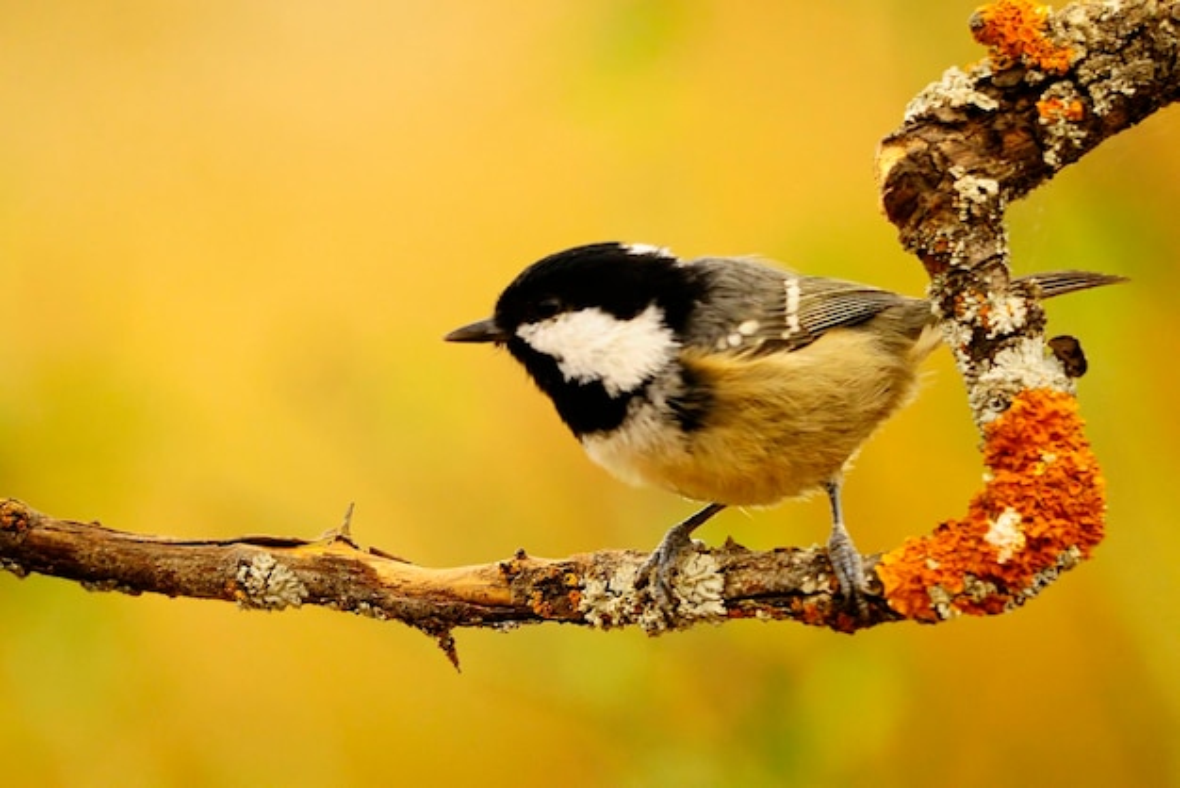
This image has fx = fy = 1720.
Operator: From this vantage point, how far off is the small bird at (719,374), in inches?
Robot: Somewhere near 10.3 in.
Operator: Could you work out the distance between the point at (856,164) and the point at (340,63), in inches?
Robot: I'd say 4.0 in.
Operator: Find the distance between the point at (741,291) and the camera. Answer in inches.
Robot: 11.0 in, roughly.
Operator: Depth of the point at (856,164) from the viewer, in inches?
Robot: 12.6 in, roughly.
